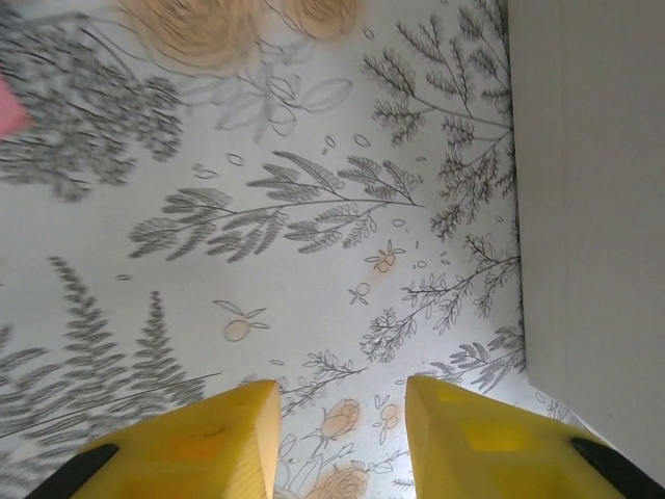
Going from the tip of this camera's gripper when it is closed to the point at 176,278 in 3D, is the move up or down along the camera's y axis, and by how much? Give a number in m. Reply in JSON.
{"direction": "up", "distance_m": 0.026}

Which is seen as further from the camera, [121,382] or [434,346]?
[434,346]

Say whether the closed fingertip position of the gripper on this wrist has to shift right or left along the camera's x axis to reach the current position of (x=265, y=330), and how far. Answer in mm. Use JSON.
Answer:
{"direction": "left", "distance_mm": 27}

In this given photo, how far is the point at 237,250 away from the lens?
0.135 m

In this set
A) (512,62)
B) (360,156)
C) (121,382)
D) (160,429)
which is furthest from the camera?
(512,62)

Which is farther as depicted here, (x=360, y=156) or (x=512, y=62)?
(x=512, y=62)

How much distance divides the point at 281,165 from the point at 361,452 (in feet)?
0.434

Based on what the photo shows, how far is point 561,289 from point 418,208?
8.0 cm

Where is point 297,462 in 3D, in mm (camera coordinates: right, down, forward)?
(-16, 88, 167)

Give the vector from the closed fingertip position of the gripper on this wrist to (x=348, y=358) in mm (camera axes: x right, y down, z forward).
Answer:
(3, 10, 74)

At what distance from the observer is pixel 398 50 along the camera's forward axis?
149 millimetres

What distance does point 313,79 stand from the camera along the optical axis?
13.6 centimetres

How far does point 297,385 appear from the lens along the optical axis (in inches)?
6.24

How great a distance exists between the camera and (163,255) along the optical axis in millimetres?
124

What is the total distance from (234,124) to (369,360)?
10.9 cm

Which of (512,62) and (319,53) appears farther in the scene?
(512,62)

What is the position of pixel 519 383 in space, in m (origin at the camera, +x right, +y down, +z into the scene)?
(0.106, 0.077, 0.233)

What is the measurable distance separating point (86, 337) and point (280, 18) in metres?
0.114

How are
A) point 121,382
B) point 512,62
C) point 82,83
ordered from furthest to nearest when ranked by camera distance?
point 512,62 → point 121,382 → point 82,83

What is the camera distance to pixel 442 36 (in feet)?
0.517

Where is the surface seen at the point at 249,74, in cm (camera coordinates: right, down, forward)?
(-2.7, -5.5, 12.6)

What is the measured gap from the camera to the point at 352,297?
163 mm

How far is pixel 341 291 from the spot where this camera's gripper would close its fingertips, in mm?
68

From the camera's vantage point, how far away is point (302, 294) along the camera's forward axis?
0.151 metres

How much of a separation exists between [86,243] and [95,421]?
5.6 centimetres

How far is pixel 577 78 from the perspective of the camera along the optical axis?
0.148 m

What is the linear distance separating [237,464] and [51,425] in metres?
0.093
